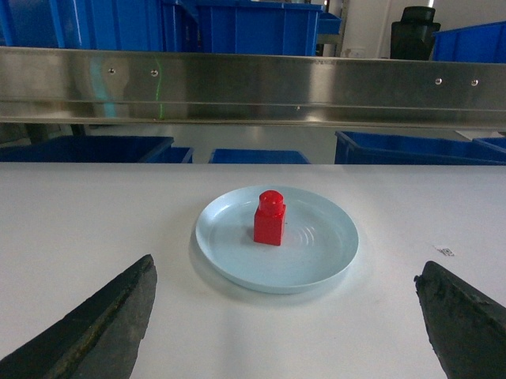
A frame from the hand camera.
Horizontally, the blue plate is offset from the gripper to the right.
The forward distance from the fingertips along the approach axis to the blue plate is 20.6 cm.
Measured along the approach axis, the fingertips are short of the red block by 21.1 cm.
